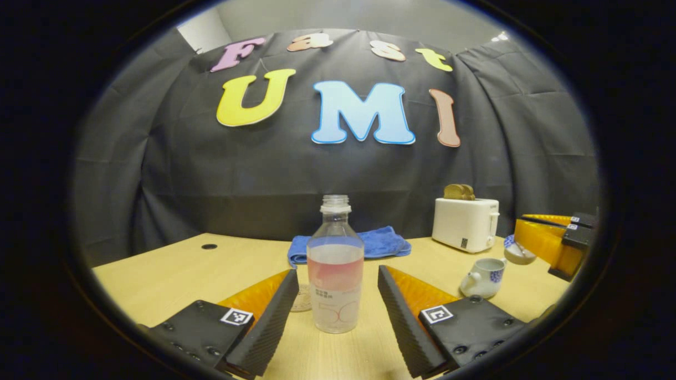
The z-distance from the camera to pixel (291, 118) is 0.62 metres.
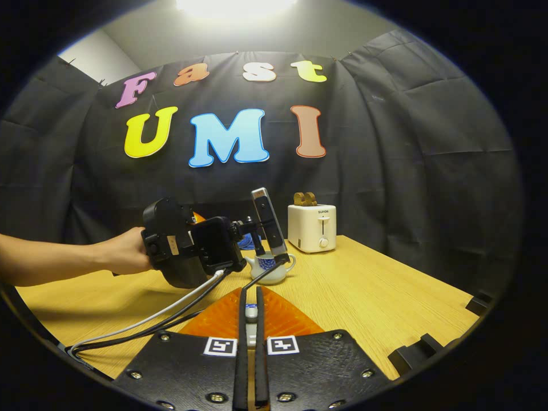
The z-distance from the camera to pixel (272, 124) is 0.76 metres.
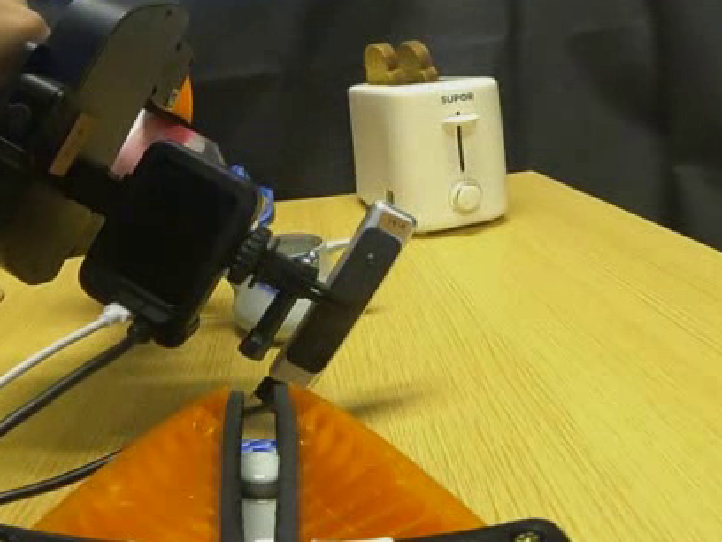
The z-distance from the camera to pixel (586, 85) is 0.73 metres.
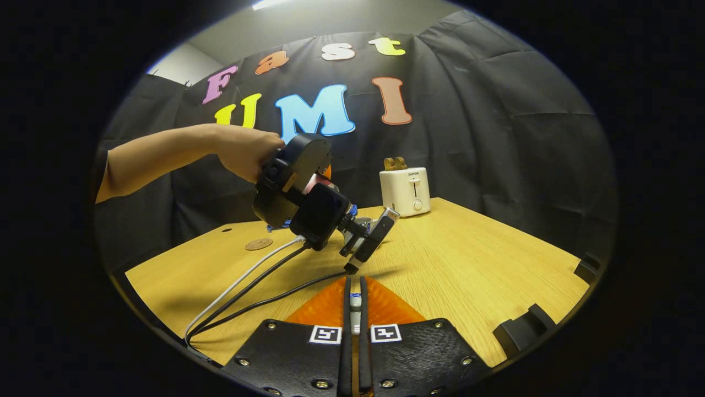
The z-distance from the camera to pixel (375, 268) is 0.28 metres.
